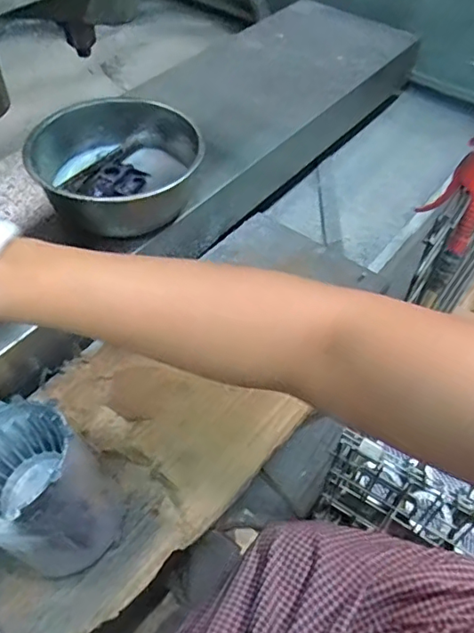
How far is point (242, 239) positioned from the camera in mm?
711

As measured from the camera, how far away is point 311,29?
93.9 centimetres

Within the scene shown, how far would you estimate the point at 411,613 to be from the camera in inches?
20.71

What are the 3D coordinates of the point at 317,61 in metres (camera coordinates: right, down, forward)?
(0.130, -0.412, 0.886)

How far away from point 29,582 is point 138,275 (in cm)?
27.5

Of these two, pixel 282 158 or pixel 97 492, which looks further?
pixel 282 158

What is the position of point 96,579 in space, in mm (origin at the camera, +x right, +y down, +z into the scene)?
(-110, 206, 450)

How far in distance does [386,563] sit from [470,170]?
1.388 feet

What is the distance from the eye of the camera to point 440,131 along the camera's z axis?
0.949 metres

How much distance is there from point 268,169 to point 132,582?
2.169ft

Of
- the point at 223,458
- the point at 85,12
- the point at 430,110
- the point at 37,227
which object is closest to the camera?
the point at 85,12

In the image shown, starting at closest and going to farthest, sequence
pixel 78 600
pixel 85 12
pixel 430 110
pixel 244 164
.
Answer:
1. pixel 85 12
2. pixel 78 600
3. pixel 244 164
4. pixel 430 110

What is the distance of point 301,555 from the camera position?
62.5 centimetres

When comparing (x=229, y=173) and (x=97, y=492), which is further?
(x=229, y=173)

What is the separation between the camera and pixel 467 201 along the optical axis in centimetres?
63.3

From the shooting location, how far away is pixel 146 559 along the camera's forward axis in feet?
1.509

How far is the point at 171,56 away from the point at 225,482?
3.150 feet

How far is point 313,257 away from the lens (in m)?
0.683

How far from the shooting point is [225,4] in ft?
3.695

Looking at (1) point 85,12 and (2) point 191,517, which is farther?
(2) point 191,517

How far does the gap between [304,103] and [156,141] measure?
248 mm

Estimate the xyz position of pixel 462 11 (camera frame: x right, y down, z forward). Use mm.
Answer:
(362, -489, 869)

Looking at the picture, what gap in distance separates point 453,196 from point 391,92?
505 millimetres
